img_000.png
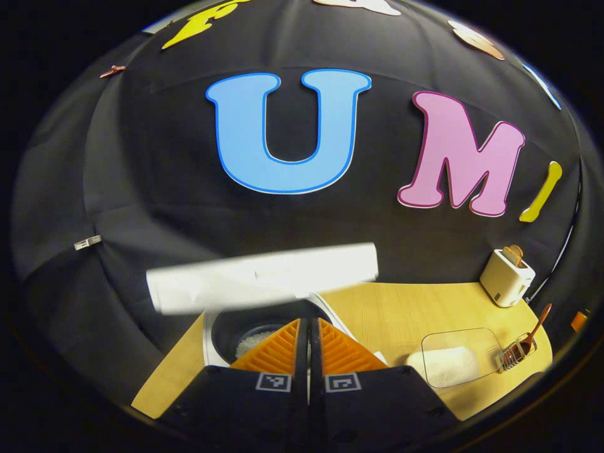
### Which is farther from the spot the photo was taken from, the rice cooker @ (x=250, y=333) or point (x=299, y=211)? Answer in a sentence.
Of the pair the rice cooker @ (x=250, y=333) and point (x=299, y=211), the one farther out is point (x=299, y=211).

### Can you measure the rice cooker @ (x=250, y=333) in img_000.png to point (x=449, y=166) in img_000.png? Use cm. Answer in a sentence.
The 3D distance between the rice cooker @ (x=250, y=333) in img_000.png and point (x=449, y=166) in img_000.png comes to 59.3 centimetres.

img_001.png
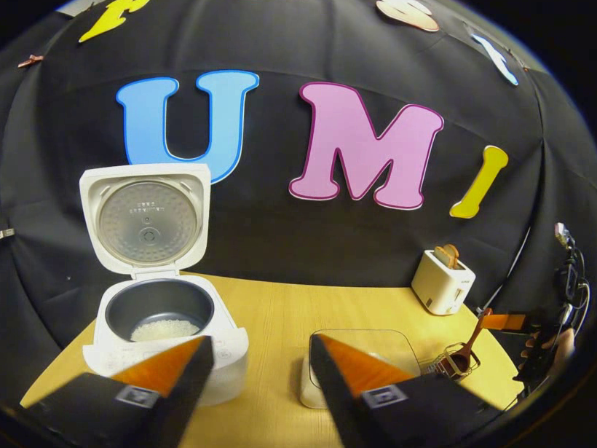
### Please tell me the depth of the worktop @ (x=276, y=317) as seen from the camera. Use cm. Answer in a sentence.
Measured from the camera, the worktop @ (x=276, y=317) is 55.5 centimetres away.

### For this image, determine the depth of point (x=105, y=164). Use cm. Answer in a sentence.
In this image, the depth of point (x=105, y=164) is roughly 42.0 centimetres.

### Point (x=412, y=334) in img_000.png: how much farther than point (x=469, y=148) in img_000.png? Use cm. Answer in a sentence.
The offset in depth of point (x=412, y=334) in img_000.png relative to point (x=469, y=148) in img_000.png is 9.8 centimetres.

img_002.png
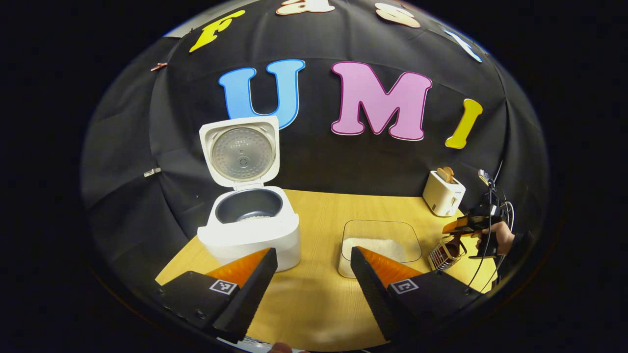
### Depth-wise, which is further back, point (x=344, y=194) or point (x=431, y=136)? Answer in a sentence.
As for point (x=344, y=194) and point (x=431, y=136), the farther away is point (x=344, y=194).

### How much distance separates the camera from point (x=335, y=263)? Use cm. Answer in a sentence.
Point (x=335, y=263) sits 38.5 centimetres from the camera.

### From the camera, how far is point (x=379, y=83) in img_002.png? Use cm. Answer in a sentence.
Relative to the camera, point (x=379, y=83) in img_002.png sits at a depth of 38.1 centimetres.

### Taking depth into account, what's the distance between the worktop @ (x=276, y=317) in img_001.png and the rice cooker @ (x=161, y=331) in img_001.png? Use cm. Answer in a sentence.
The worktop @ (x=276, y=317) in img_001.png and the rice cooker @ (x=161, y=331) in img_001.png are 29.1 centimetres apart.

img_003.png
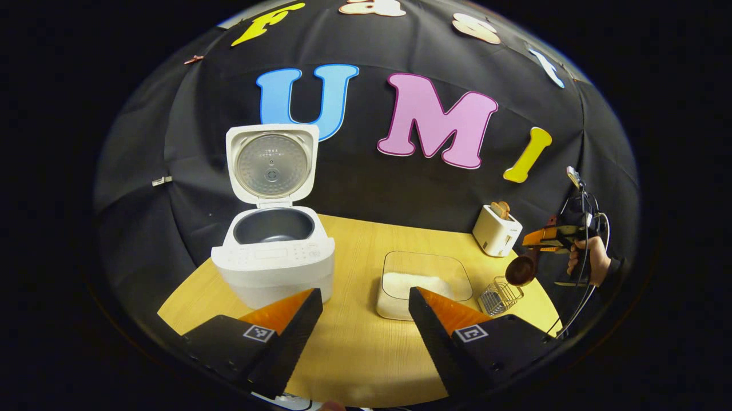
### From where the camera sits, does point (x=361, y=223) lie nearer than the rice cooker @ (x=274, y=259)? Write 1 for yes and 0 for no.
0

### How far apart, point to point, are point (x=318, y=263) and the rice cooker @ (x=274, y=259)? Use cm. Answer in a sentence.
The distance of point (x=318, y=263) from the rice cooker @ (x=274, y=259) is about 7.1 centimetres.

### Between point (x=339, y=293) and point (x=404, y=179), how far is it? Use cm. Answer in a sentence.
A straight line from point (x=404, y=179) to point (x=339, y=293) would be 44.8 centimetres long.

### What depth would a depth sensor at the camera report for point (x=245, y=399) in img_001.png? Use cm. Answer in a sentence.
The distance between the lens and point (x=245, y=399) in img_001.png is 29.4 centimetres.

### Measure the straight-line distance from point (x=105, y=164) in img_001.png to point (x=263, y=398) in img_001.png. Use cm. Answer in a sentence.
The vector from point (x=105, y=164) in img_001.png to point (x=263, y=398) in img_001.png has a length of 69.6 centimetres.

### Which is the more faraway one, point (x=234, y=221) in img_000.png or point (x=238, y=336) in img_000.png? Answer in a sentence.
Between point (x=234, y=221) in img_000.png and point (x=238, y=336) in img_000.png, the one lying at greater depth is point (x=234, y=221) in img_000.png.

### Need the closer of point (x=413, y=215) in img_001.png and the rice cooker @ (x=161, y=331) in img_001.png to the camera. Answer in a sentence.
Of point (x=413, y=215) in img_001.png and the rice cooker @ (x=161, y=331) in img_001.png, the one in front from the camera's view is the rice cooker @ (x=161, y=331) in img_001.png.

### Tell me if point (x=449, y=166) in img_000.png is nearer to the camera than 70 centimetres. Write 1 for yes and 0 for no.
1

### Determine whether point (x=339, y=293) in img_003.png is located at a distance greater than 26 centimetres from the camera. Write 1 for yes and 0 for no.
1

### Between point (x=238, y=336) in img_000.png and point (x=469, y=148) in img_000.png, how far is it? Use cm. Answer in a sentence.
The distance from point (x=469, y=148) in img_000.png to point (x=238, y=336) in img_000.png is 67.3 centimetres.

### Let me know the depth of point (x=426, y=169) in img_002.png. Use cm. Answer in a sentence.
Relative to the camera, point (x=426, y=169) in img_002.png sits at a depth of 57.6 centimetres.

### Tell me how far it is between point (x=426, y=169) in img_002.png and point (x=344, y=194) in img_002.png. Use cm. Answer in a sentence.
The real-world distance between point (x=426, y=169) in img_002.png and point (x=344, y=194) in img_002.png is approximately 41.5 centimetres.

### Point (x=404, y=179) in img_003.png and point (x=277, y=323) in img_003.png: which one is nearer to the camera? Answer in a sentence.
Of point (x=404, y=179) in img_003.png and point (x=277, y=323) in img_003.png, the camera is closer to point (x=277, y=323) in img_003.png.

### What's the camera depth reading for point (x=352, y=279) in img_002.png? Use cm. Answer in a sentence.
From the lens, point (x=352, y=279) in img_002.png is about 32.5 centimetres away.

